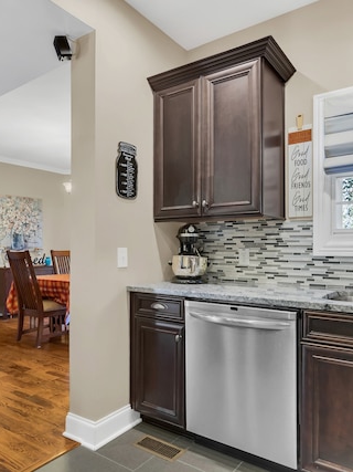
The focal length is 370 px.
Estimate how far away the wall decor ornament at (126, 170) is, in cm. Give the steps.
Edges: (126, 142), (126, 199)
True size ≈ 36.2 cm
Size in pixels = 199 − 142 = 57 px
Depth = focal length × true size ÷ size in pixels = 370 × 36.2 ÷ 57 = 235.0 cm
